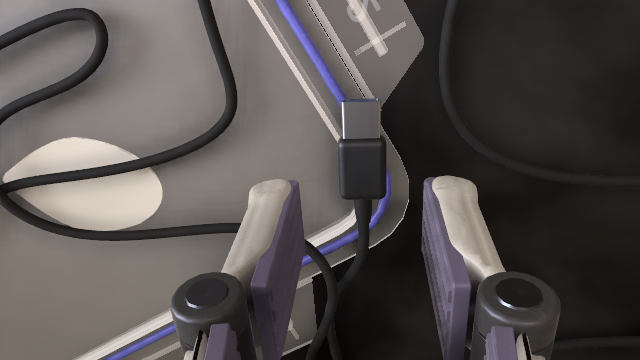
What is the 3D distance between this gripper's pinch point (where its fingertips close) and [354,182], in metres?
0.034

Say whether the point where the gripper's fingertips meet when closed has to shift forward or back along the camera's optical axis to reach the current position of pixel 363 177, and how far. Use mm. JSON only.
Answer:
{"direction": "forward", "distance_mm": 29}

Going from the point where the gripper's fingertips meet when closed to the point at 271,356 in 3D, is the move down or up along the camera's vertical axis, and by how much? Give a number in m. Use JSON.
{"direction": "down", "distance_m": 0.023}

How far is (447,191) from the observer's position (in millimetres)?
130

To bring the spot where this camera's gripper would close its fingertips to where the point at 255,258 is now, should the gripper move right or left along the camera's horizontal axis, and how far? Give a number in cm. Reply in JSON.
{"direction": "left", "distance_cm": 2.5}

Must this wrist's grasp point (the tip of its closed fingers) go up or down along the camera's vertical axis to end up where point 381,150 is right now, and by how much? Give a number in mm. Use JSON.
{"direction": "up", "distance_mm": 26}

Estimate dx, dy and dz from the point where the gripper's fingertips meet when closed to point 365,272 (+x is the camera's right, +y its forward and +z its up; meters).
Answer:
(0.007, 0.063, -0.018)

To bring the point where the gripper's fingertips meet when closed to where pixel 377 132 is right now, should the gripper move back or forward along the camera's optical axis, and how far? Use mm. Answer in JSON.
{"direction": "forward", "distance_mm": 25}

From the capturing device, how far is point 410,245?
192 millimetres

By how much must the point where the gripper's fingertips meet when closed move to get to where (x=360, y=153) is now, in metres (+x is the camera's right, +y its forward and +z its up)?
(0.002, 0.026, 0.025)

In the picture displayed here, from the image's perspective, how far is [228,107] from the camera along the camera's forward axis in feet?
0.557

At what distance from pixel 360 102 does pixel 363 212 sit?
1.44 inches

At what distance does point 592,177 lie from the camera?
173 mm

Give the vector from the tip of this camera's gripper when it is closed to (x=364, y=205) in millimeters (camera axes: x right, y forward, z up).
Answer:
(4, 34, 9)

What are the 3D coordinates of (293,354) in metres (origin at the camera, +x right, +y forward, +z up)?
(-0.011, 0.215, -0.073)

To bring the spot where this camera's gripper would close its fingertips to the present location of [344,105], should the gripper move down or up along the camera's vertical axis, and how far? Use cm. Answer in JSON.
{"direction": "up", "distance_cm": 4.0}

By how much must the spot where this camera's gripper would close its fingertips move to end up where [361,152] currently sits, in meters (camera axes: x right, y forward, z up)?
(0.002, 0.026, 0.026)

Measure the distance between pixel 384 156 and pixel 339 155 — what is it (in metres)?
0.014

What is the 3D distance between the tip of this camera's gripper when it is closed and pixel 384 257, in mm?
62

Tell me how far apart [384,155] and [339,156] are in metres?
0.014
